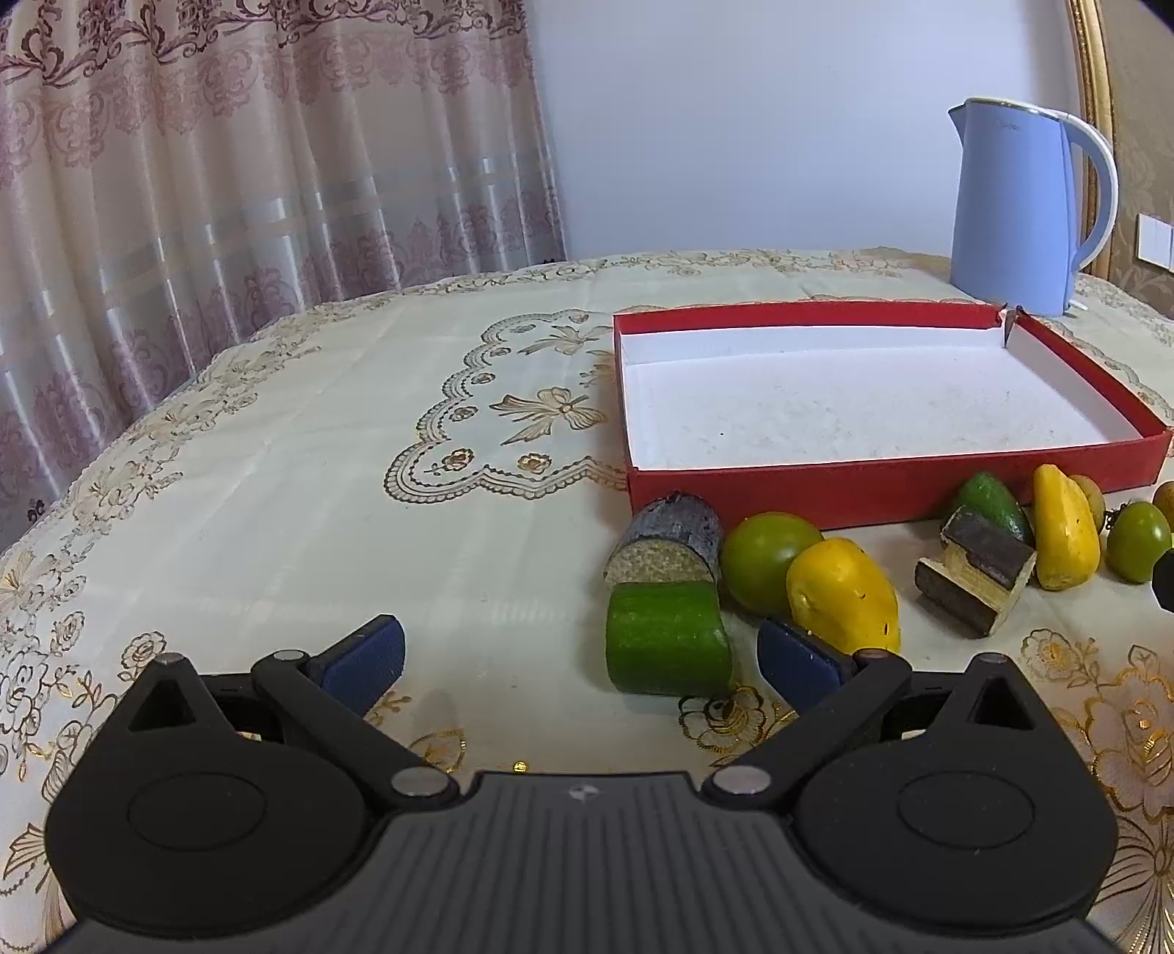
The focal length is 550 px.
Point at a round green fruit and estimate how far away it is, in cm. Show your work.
Position in the image: (760, 551)
Opposite edges: (743, 607), (785, 513)
Apparent size = sqrt((785 - 743)^2 + (607 - 513)^2) = 103 px
Actual size ≈ 3.2 cm
Distance from the camera = focal length * actual size / apparent size = 550 * 3.2 / 103 = 17.1 cm
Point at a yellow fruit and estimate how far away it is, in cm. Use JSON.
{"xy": [841, 597], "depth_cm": 13.4}
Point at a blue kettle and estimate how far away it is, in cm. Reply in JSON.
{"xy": [1021, 249], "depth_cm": 38.5}
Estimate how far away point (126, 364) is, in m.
0.564
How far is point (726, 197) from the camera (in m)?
1.092
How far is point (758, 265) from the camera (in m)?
0.557
